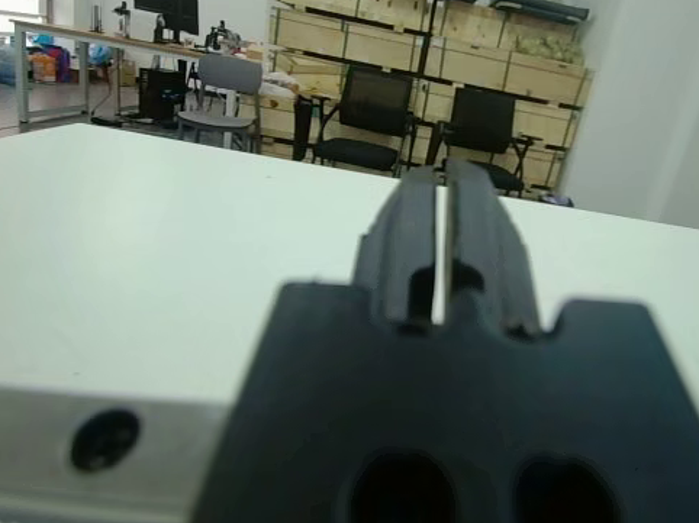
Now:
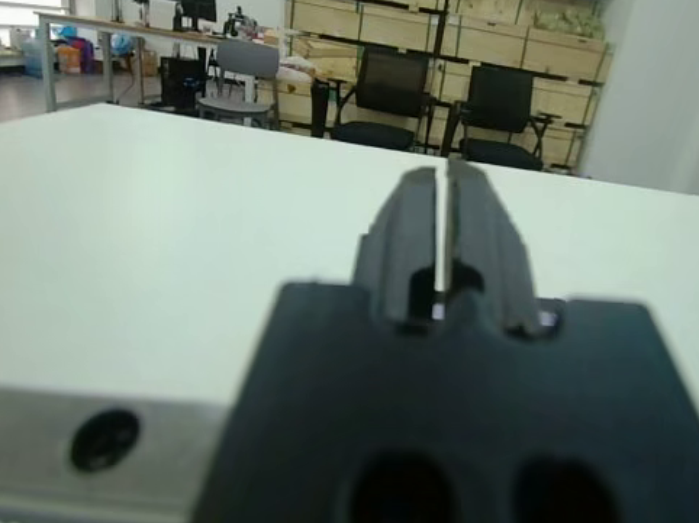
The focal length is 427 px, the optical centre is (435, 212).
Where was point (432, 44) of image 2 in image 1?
[416, 64]
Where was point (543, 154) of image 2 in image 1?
[524, 175]
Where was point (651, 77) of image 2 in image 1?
[628, 103]
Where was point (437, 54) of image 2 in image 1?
[421, 74]
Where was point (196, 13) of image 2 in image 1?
[178, 26]
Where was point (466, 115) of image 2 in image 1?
[449, 135]
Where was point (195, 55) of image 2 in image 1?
[175, 67]
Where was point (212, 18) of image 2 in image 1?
[194, 31]
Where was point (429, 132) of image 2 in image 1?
[413, 151]
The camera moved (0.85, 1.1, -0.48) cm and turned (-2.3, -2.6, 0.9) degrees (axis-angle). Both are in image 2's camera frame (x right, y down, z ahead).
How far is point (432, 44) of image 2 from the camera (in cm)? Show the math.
Same point in image 1: (416, 64)
Lens distortion: small
With the camera's turn undone = (416, 64) rotated by (2.3, 2.6, -0.9) degrees = (433, 45)
Shift in x = 433 - 432 = 1 px, too small to triangulate
Depth by eye ~ 266.5 cm
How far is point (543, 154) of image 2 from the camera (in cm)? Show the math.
Same point in image 1: (524, 175)
Lens distortion: small
With the camera's turn undone = (524, 175) rotated by (2.3, 2.6, -0.9) degrees = (544, 156)
Shift in y = 156 - 154 = 2 px, too small to triangulate
Depth by eye ~ 297.9 cm
